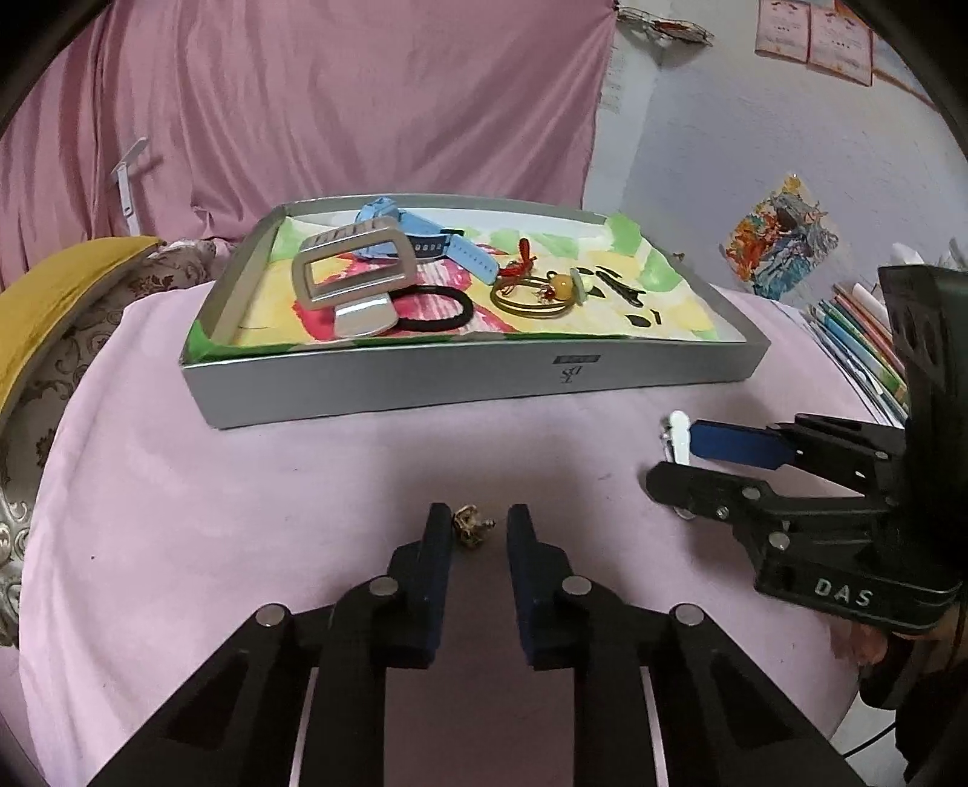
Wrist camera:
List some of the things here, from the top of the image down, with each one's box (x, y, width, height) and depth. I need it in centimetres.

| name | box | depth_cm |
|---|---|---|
| gray shallow box | [180, 195, 590, 234] | 12.7 |
| blue wristwatch | [354, 197, 145, 88] | 23.7 |
| silver belt buckle | [292, 217, 125, 121] | 17.5 |
| gold bracelet | [490, 277, 86, 42] | 22.3 |
| black hair tie | [390, 285, 84, 48] | 19.9 |

